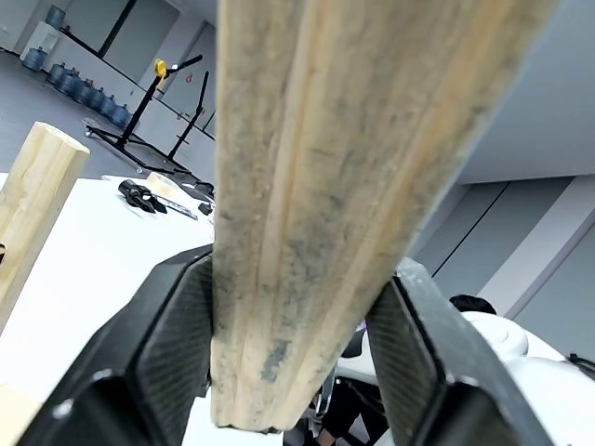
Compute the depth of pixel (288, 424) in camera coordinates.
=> roughly 0.118 m
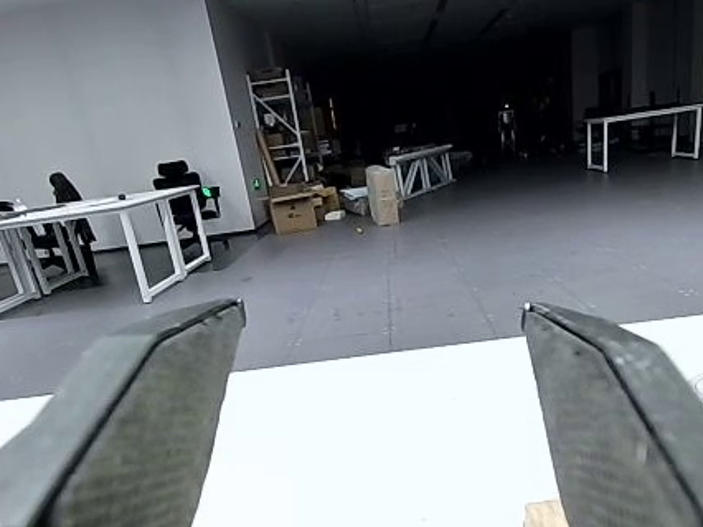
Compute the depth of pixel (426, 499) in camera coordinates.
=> roughly 0.285 m
